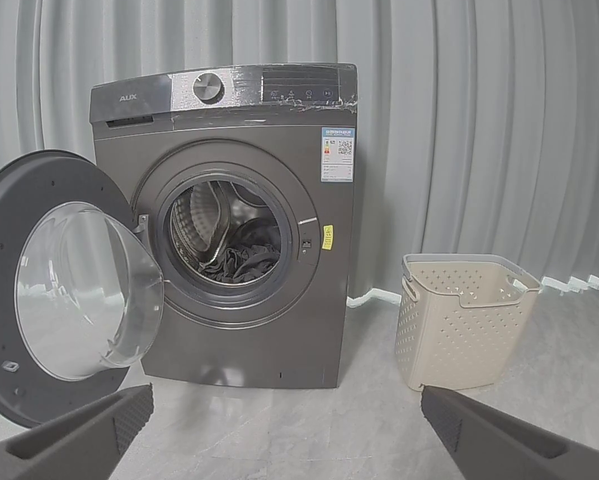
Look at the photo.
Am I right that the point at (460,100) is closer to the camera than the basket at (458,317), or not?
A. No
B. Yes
A

